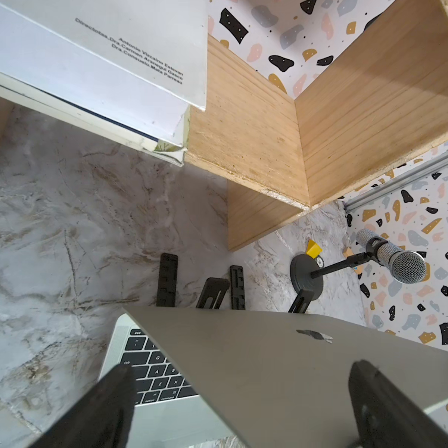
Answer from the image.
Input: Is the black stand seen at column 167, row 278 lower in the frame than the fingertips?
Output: No.
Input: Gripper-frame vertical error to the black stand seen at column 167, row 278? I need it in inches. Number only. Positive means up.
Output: -6.4
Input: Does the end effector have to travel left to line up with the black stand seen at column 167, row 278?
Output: Yes.
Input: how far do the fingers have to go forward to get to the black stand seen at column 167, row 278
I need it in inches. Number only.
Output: 10.9
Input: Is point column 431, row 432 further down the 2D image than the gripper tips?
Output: Yes.
